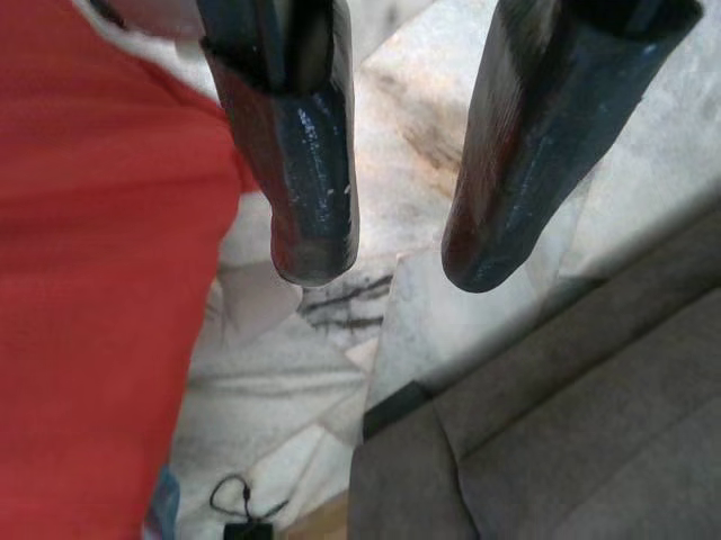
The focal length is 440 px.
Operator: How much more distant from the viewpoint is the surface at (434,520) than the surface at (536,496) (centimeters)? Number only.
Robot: 8.7
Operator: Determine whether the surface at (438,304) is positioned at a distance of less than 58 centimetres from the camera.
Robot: no
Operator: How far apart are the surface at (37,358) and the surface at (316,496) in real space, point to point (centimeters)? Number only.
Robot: 78.6
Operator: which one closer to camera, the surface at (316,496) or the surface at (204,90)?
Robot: surface at (204,90)
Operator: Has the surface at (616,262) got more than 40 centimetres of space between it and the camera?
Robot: yes
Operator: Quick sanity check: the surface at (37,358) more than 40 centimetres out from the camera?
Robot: no
